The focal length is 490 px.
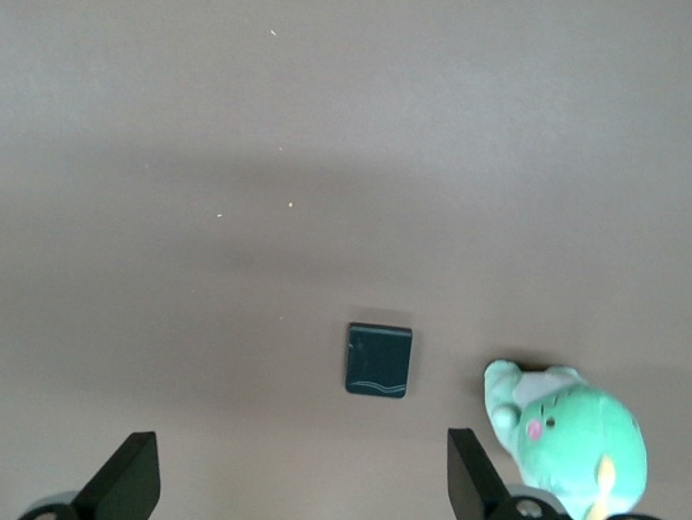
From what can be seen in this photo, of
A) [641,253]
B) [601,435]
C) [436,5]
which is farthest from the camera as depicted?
[641,253]

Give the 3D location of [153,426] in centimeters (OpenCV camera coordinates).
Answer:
(-25.0, 21.5, 62.8)

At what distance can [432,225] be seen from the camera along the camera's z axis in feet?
1.747

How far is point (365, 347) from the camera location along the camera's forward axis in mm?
564

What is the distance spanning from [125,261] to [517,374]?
1.528 ft

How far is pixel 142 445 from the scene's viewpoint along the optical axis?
0.138m

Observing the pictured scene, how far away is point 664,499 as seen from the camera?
22.97 inches

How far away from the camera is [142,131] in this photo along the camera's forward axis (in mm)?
538

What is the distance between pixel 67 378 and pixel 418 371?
17.60 inches

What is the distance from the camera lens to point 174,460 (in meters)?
0.638

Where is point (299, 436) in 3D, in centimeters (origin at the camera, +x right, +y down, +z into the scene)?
(-5.9, 22.0, 61.1)

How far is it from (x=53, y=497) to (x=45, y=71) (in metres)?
0.517

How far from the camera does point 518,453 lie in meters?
0.449

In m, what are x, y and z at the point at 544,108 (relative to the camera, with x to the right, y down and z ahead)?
(0.198, -0.151, 0.493)

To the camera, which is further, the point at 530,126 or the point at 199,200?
the point at 199,200

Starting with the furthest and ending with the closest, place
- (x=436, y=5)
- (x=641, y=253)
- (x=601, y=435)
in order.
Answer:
(x=641, y=253) → (x=436, y=5) → (x=601, y=435)

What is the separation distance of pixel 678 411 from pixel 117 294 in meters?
0.665

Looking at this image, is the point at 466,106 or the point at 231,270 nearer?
the point at 466,106

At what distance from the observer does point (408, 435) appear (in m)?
0.597

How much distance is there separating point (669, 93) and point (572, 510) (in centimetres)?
39.6

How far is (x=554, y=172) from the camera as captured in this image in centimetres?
50.7

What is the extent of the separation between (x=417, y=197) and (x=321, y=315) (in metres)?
0.173

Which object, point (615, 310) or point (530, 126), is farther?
point (615, 310)
